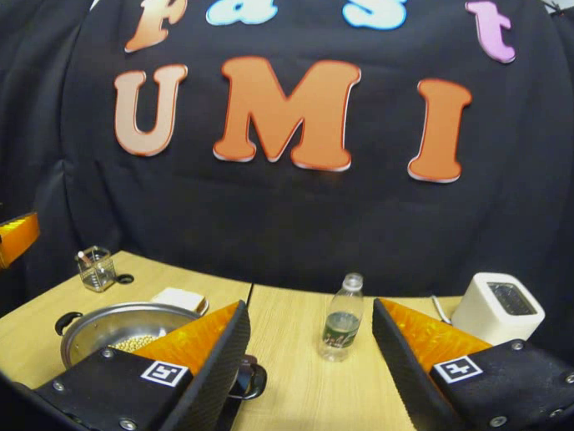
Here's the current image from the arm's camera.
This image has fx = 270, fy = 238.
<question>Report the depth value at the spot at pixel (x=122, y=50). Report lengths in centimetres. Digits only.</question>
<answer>55.1</answer>
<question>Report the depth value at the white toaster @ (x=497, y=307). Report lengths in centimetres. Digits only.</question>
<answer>35.1</answer>
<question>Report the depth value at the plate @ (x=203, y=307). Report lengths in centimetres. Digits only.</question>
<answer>55.9</answer>
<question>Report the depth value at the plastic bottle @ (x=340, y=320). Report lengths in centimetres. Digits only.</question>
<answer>39.7</answer>
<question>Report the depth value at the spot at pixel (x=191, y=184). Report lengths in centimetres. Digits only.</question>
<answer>68.0</answer>
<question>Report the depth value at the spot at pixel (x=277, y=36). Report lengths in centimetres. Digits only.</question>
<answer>52.8</answer>
